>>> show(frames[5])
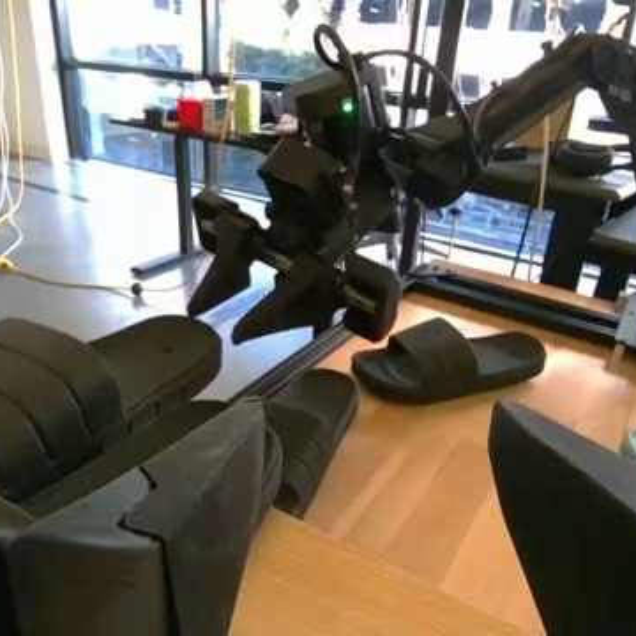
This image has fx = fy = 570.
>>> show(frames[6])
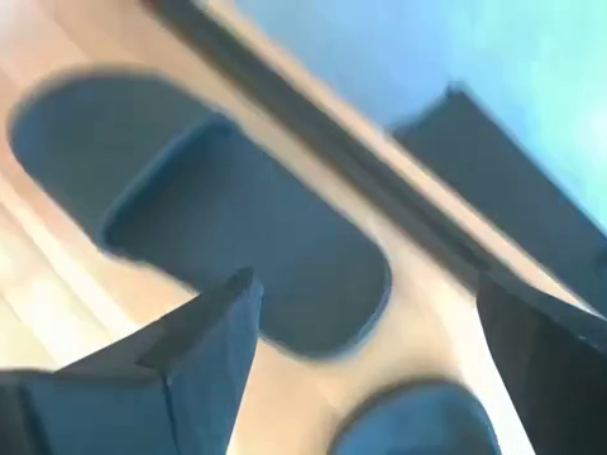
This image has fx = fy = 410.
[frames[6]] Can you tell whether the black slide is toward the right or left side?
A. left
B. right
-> A.
